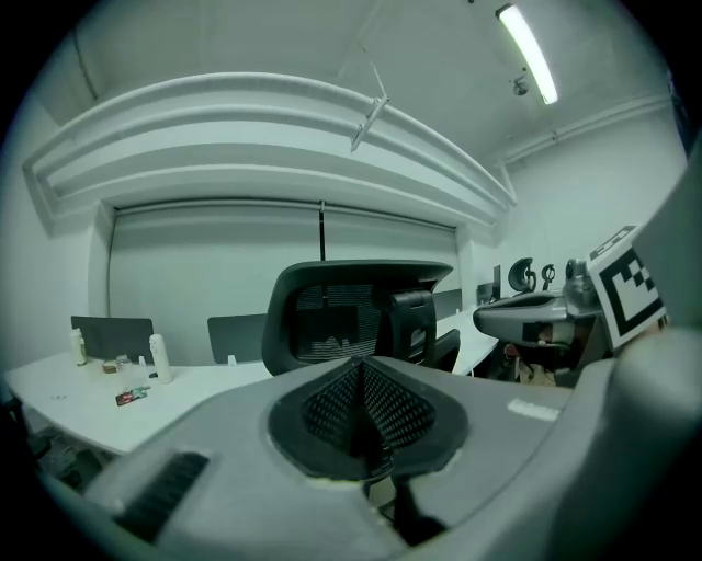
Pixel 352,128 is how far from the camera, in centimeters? 74.0 centimeters
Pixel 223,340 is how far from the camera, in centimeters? 66.1 centimeters
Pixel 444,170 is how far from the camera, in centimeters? 109.0 centimeters
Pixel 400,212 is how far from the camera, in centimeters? 147.0 centimeters
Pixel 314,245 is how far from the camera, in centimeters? 116.4 centimeters
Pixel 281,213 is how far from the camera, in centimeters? 106.8 centimeters
